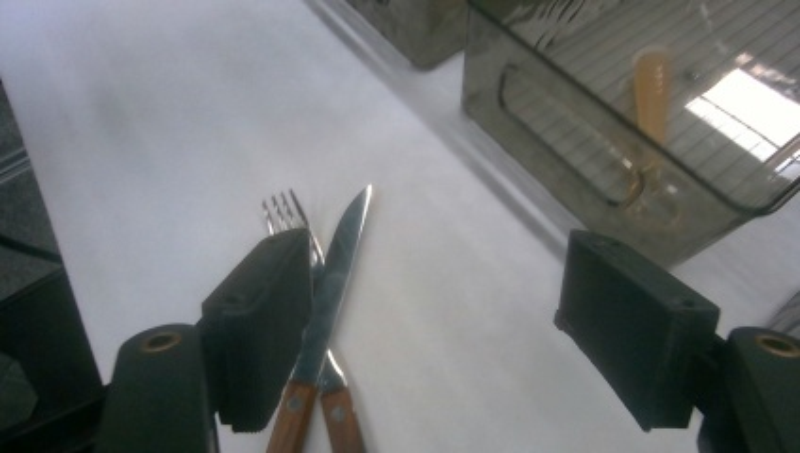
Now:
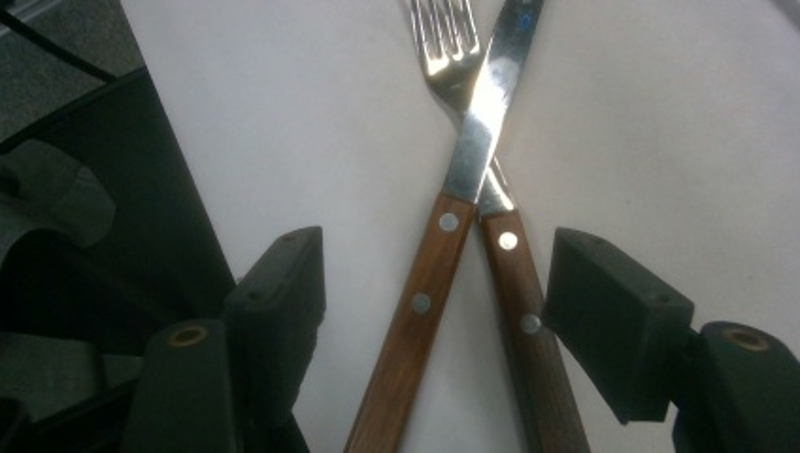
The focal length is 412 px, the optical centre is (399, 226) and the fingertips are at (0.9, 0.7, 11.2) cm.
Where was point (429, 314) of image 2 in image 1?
out of view
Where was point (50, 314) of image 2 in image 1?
out of view
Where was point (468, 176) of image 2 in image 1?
[311, 364]
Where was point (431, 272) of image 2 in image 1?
[281, 446]
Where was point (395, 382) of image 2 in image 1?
out of view
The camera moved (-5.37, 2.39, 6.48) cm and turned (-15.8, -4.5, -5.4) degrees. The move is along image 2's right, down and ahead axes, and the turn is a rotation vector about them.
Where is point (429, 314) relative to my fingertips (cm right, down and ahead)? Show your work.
Match in image 1: out of view, so can't triangulate
Estimated depth ~ 13.5 cm
Right of the camera = (x - centre x) * depth / focal length = (429 - 399) * 13.5 / 412 = 1.0 cm
Down from the camera = (y - centre y) * depth / focal length = (314 - 226) * 13.5 / 412 = 2.9 cm
From the fingertips = (right, down, depth) - fingertips = (1.0, 2.9, 13.5) - (0.9, 0.7, 11.2) = (0.1, 2.2, 2.3) cm
Between the fingers? no
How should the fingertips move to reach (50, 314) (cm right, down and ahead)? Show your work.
Match in image 1: out of view, so can't triangulate
Estimated depth ~ 21.5 cm
Right of the camera ~ -18.4 cm
Down from the camera ~ 4.6 cm
From the fingertips = (right, down, depth) - fingertips = (-18.4, 4.6, 21.5) - (0.9, 0.7, 11.2) = (-19.3, 3.9, 10.3) cm
Between the fingers? no
